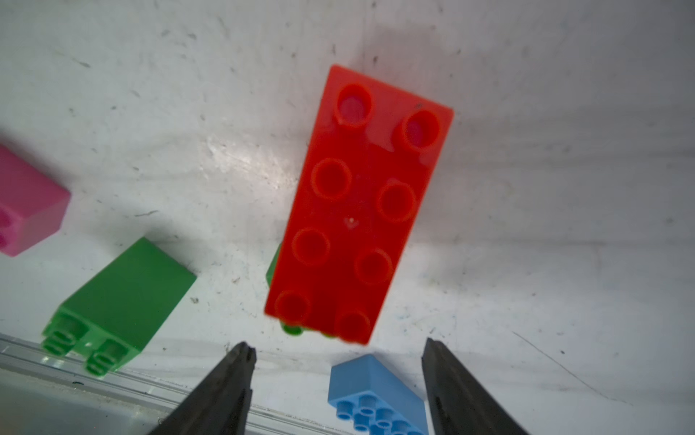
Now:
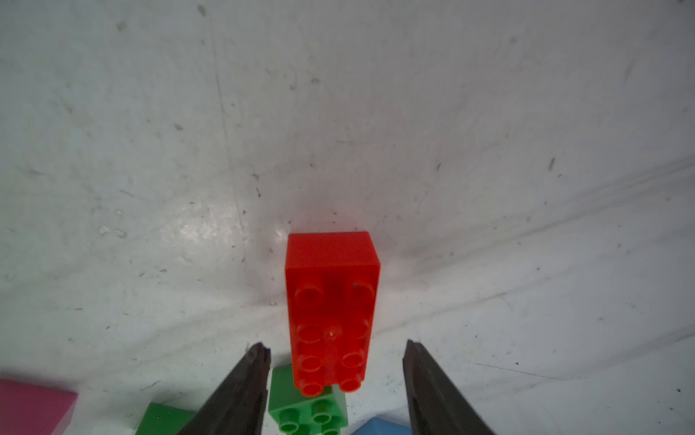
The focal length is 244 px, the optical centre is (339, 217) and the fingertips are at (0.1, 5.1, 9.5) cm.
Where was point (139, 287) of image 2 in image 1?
[158, 54]
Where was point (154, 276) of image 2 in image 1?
[180, 41]
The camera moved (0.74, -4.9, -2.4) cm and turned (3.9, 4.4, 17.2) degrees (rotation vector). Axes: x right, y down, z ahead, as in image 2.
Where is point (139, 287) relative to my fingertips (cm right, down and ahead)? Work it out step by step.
In image 1: (158, 54)
Lens distortion: small
Without the rotation = (158, 54) rotated by (-3.9, -4.4, -17.2) degrees = (94, 131)
Parallax in y = 131 - 287 = -156 px
Pixels from centre = 131 - 217 = -86 px
Depth = (focal length * move down - pixels from centre * move ahead) / parallax = (244 * (-4.9) - (-86) * (-2.4)) / (-156) = (-1195.6 - 206.4) / (-156) = -1402 / (-156) = 9.0 cm
Right of the camera ~ -7.4 cm
Down from the camera ~ 2.4 cm
From the fingertips = (right, down, depth) - fingertips = (-7.4, 2.4, 9.0) - (0.1, 5.1, 9.5) = (-7.5, -2.7, -0.5) cm
Between the fingers? no
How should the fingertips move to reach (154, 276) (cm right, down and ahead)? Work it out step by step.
In image 1: (180, 41)
Lens distortion: small
Without the rotation = (180, 41) rotated by (-3.9, -4.4, -17.2) degrees = (114, 113)
Parallax in y = 113 - 276 = -163 px
Pixels from centre = 113 - 217 = -104 px
Depth = (focal length * move down - pixels from centre * move ahead) / parallax = (244 * (-4.9) - (-104) * (-2.4)) / (-163) = (-1195.6 - 249.6) / (-163) = -1445.2 / (-163) = 8.9 cm
Right of the camera ~ -6.7 cm
Down from the camera ~ 2.0 cm
From the fingertips = (right, down, depth) - fingertips = (-6.7, 2.0, 8.9) - (0.1, 5.1, 9.5) = (-6.8, -3.1, -0.6) cm
Between the fingers? no
